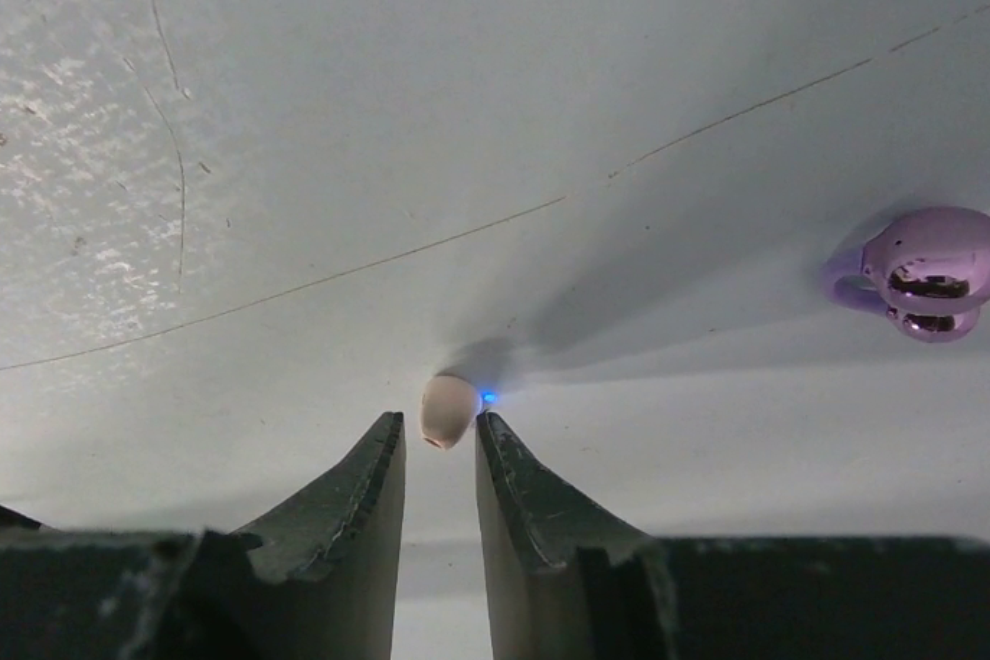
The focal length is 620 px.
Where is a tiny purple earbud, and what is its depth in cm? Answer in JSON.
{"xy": [927, 273], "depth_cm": 10.0}
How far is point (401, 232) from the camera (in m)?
0.120
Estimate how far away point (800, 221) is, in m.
0.108
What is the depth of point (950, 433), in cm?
15.7
